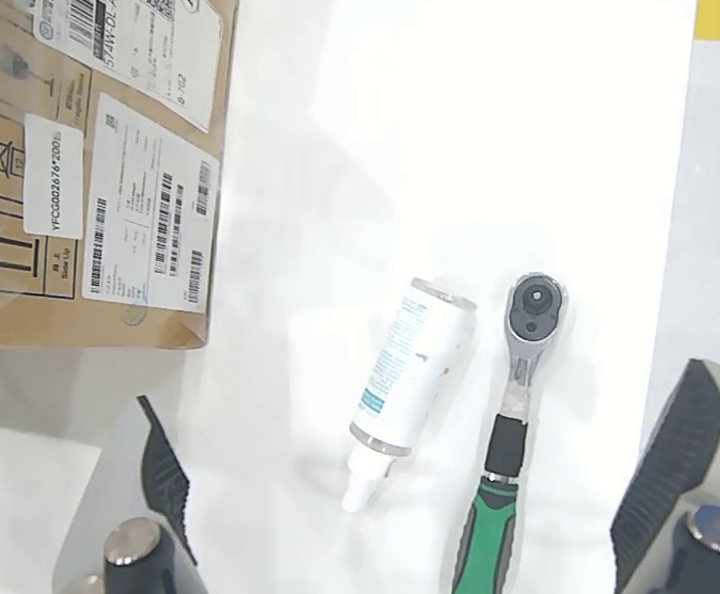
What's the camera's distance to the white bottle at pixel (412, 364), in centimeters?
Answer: Its depth is about 27.5 cm.
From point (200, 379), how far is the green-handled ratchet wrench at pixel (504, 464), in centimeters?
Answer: I'd say 21.1 cm.
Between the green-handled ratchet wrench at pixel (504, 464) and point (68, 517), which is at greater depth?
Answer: Point (68, 517) is the farther one.
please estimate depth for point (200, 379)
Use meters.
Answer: It's about 0.365 m away.
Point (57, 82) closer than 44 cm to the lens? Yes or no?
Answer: Yes
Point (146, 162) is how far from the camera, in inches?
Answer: About 12.1 in from the camera.
